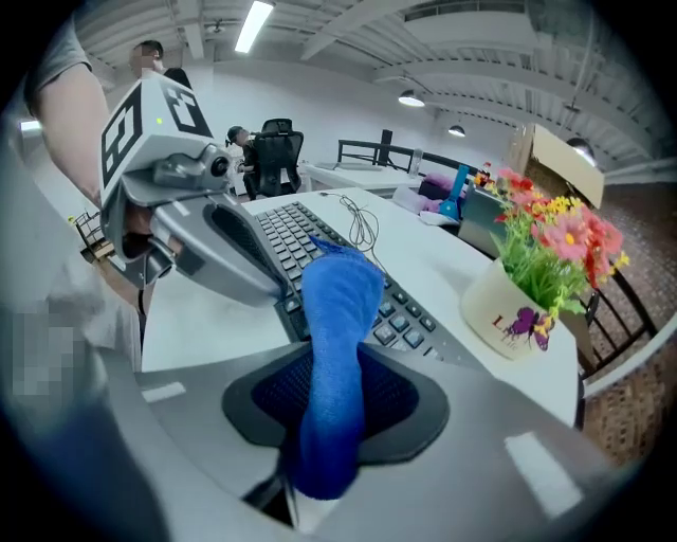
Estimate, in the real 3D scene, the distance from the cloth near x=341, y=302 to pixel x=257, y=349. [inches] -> Around 3.9 in.
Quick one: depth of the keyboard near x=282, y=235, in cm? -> I'd say 24.3 cm.
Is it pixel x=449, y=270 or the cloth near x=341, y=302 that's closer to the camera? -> It's the cloth near x=341, y=302.
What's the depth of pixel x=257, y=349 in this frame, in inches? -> Approximately 5.2 in.
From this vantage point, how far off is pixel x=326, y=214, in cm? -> I'd say 36.5 cm.
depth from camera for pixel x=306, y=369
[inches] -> Roughly 3.2 in from the viewpoint.
